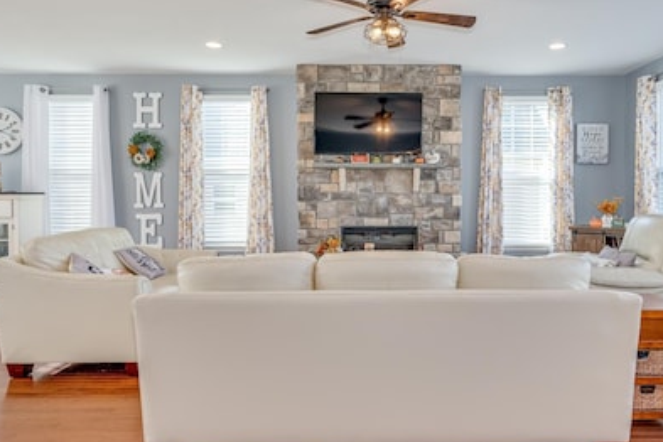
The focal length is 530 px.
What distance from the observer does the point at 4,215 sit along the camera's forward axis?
6543mm

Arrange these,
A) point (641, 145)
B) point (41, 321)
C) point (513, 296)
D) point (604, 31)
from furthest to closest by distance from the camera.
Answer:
point (641, 145) → point (604, 31) → point (41, 321) → point (513, 296)

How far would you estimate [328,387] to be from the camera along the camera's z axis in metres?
2.29

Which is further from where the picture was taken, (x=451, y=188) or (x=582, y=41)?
(x=451, y=188)

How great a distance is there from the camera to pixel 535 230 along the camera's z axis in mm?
6961

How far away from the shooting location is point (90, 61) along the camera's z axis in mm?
6513

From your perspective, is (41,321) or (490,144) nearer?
(41,321)

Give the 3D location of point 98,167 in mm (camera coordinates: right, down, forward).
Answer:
(-2961, -703, 7159)

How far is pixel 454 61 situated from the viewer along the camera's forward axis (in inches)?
244

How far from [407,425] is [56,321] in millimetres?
2592

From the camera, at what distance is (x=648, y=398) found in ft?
8.57

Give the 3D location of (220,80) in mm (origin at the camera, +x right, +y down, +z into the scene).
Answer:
(-1445, -1877, 7139)

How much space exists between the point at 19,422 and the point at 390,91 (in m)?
4.91

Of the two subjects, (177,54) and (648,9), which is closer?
(648,9)

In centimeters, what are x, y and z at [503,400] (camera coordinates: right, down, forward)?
(73, 76, 224)

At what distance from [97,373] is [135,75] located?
457 cm

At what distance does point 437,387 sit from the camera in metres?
2.25

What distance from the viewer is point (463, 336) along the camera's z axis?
219cm

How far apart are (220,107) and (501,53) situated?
3.70 m

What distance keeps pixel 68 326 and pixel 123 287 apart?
448mm

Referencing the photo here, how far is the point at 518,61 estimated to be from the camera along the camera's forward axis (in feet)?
20.1

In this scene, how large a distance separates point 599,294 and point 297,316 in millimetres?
1265

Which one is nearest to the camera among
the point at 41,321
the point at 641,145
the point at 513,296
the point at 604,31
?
the point at 513,296
